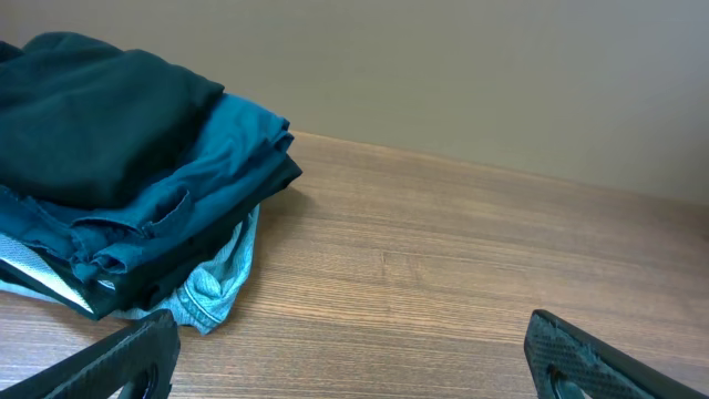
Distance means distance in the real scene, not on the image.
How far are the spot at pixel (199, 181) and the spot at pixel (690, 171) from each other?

84.7cm

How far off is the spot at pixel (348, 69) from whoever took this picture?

55.6cm

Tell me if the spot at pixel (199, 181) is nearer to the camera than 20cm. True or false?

False

